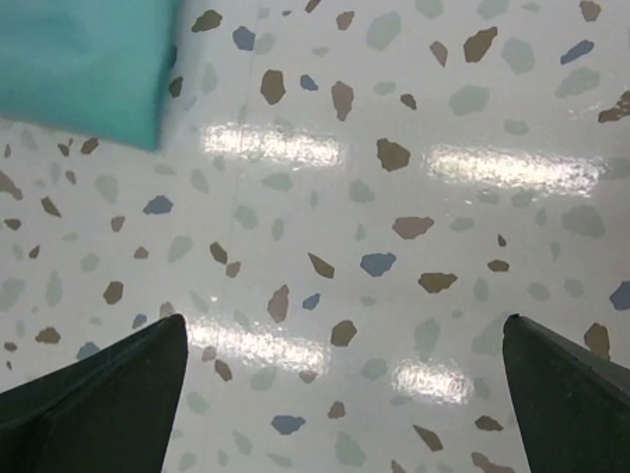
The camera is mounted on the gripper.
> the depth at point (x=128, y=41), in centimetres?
about 30.8 centimetres
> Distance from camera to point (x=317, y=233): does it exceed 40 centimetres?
no
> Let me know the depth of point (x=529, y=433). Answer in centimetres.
about 12.3 centimetres
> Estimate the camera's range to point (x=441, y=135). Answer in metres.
about 0.278 metres
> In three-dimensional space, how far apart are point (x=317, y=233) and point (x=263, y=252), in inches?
about 1.3 inches
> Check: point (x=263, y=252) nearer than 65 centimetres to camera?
yes
